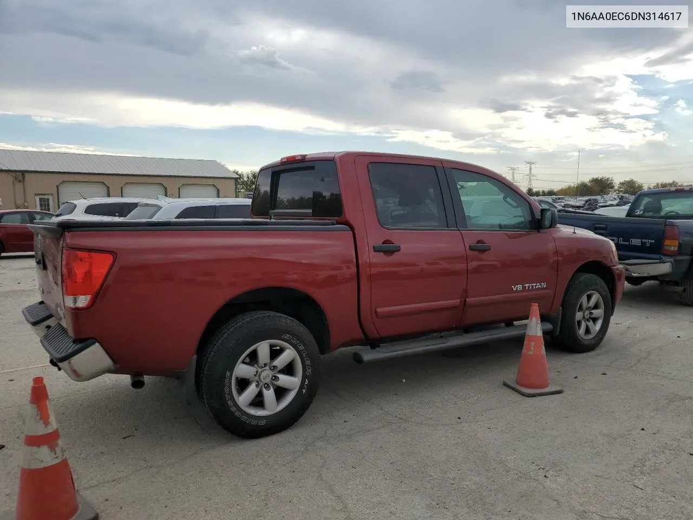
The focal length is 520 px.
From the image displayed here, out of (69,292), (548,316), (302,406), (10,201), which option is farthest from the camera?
(10,201)

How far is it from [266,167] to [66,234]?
2.30 meters

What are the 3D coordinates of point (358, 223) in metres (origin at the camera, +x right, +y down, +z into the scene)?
(0.09, -0.27, 3.80)

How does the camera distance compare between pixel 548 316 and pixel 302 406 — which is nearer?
pixel 302 406

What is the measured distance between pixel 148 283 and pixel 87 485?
1.14m

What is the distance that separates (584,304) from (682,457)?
2261 mm

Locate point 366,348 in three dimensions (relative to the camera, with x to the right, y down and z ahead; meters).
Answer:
(0.19, 0.80, 4.72)

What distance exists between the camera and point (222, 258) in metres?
3.18

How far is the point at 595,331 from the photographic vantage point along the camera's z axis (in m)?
5.36

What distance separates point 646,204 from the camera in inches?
358

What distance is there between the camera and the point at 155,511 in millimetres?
2580

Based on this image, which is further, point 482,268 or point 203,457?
point 482,268

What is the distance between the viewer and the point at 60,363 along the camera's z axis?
2875mm

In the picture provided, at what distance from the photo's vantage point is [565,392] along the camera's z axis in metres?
4.21

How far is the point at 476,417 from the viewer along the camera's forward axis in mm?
3709

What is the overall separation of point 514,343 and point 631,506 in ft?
10.6

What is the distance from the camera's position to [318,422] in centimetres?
364

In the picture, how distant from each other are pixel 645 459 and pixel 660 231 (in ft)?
18.0

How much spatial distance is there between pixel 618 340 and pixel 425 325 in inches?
118

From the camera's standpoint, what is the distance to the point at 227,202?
9289 mm

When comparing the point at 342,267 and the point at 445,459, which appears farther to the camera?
the point at 342,267

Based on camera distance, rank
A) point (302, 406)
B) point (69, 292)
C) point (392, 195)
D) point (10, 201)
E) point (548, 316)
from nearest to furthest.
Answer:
point (69, 292) < point (302, 406) < point (392, 195) < point (548, 316) < point (10, 201)

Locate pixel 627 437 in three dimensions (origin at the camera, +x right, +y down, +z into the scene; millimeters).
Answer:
(1847, 1165, 3391)
